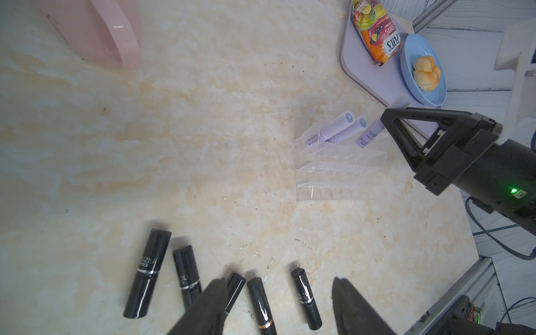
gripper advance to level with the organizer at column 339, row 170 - 246 mm.
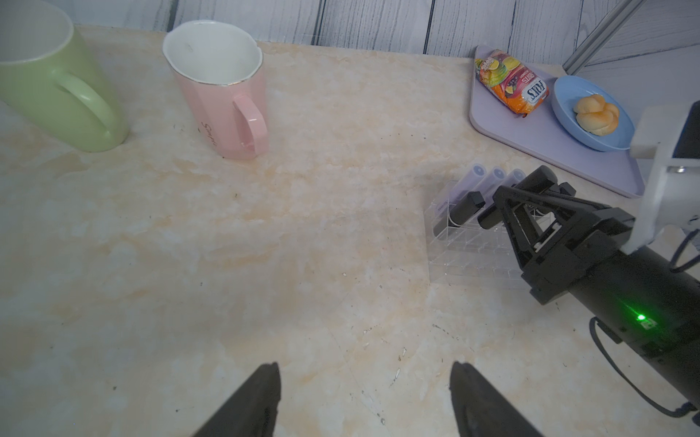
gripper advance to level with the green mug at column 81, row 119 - 182 mm.
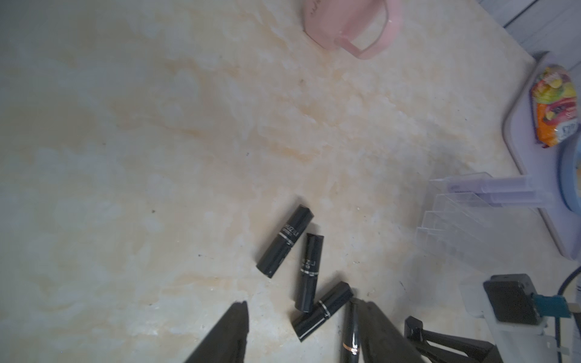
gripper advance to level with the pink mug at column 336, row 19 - 175 mm.
